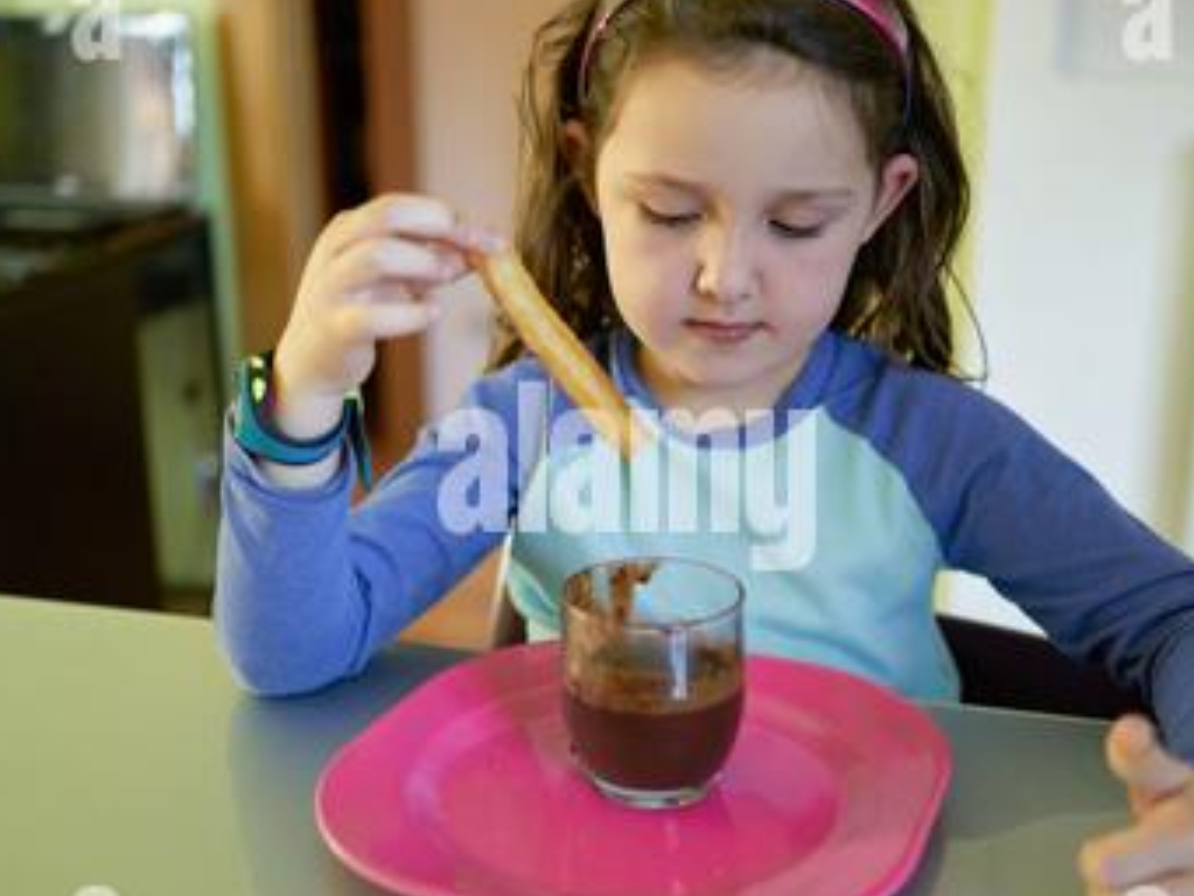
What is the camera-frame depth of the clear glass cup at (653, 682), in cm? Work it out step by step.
Opposite edges: (653, 557), (653, 808)
True size parallel to the image plane ~ 12.1 cm
Size in the image = 808 - 557 = 251 px
Focal length ~ 1550 px
Distance from the camera = focal length * true size / size in the image = 1550 * 12.1 / 251 = 74.7 cm
